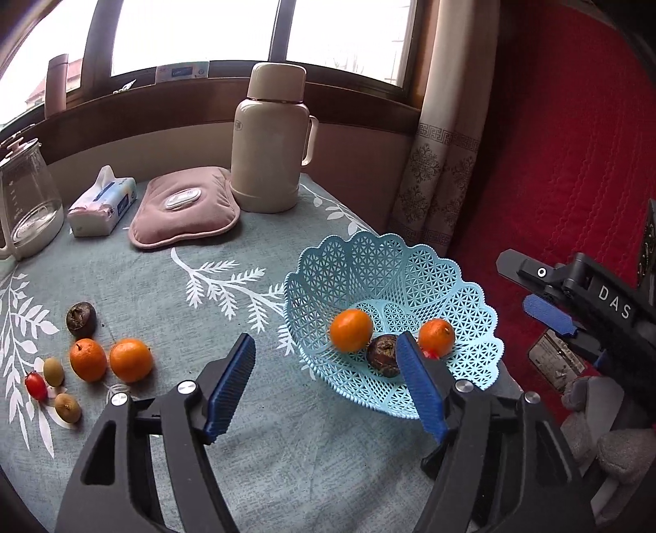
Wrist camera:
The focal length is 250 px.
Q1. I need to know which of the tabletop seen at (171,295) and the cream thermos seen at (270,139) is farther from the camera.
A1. cream thermos

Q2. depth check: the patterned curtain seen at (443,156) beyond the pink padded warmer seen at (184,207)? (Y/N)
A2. Y

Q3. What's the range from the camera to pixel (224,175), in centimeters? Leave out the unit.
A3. 42.7

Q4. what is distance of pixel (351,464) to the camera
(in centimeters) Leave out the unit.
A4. 14.6

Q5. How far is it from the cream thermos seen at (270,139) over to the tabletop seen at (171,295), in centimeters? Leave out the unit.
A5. 25.6

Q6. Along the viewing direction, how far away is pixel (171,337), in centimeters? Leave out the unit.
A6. 20.1

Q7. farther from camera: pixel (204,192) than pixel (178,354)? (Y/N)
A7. Y

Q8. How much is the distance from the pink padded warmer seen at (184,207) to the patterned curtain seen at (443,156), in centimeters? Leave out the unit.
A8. 80.3

